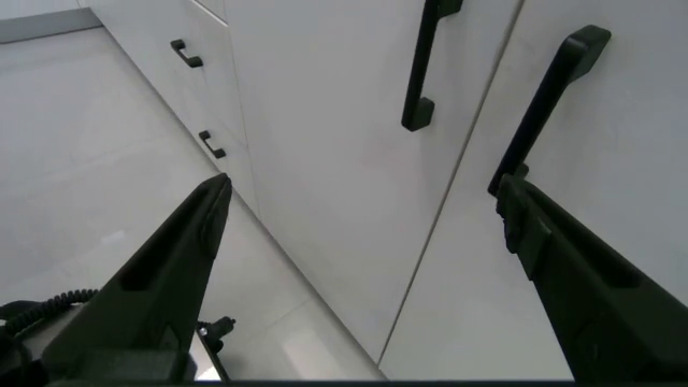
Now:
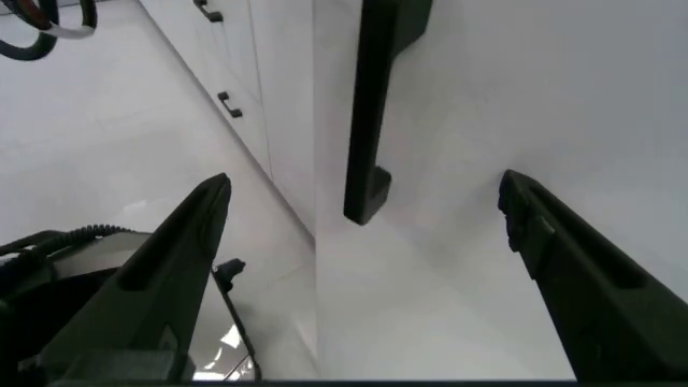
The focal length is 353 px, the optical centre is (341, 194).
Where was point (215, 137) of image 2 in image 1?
[198, 173]
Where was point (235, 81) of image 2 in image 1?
[217, 121]
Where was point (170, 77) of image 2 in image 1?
[147, 112]
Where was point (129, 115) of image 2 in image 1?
[105, 154]
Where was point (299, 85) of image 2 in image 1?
[288, 138]
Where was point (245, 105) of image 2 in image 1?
[228, 145]
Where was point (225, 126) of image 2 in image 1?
[207, 161]
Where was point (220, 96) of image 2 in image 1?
[202, 135]
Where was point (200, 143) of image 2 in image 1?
[182, 181]
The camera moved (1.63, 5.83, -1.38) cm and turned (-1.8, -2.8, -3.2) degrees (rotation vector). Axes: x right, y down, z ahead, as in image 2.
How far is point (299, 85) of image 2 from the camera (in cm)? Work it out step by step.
In image 1: (288, 138)
Lens distortion: small
Corrected for the turn = (288, 138) rotated by (1.8, 2.8, 3.2) degrees = (309, 125)
Disparity in y = 125 - 85 = 40 px
Pixels from centre = 125 - 194 = -69 px
Depth = (focal length · move down - pixels from centre · move ahead) / disparity = (353 · 5.83 - (-69) · (-1.38)) / 40 = (2057.99 - 95.22) / 40 = 1962.77 / 40 = 49.1 cm
